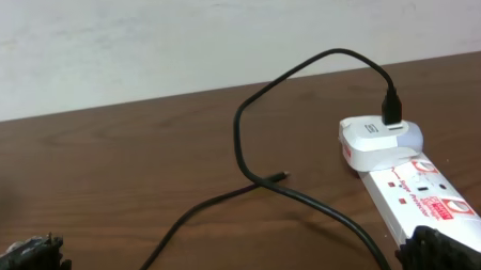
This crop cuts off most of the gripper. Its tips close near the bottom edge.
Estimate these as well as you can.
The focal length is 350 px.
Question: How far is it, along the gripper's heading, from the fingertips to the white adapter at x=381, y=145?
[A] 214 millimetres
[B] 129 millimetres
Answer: A

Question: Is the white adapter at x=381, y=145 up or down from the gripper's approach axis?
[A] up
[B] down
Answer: B

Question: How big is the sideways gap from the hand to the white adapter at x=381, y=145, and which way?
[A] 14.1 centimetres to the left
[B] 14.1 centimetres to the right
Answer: B

